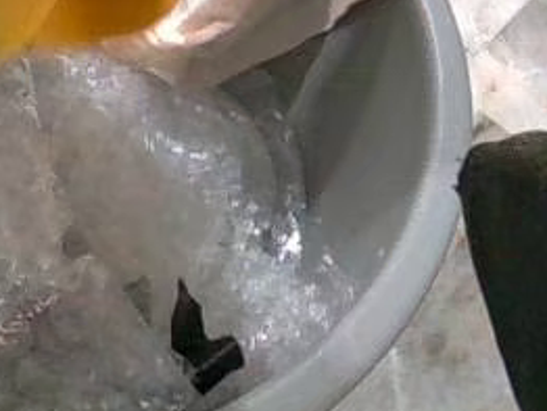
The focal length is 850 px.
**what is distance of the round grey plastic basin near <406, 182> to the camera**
11.5 inches

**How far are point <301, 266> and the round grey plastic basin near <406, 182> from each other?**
2.0 inches

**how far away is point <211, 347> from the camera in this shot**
10.5 inches

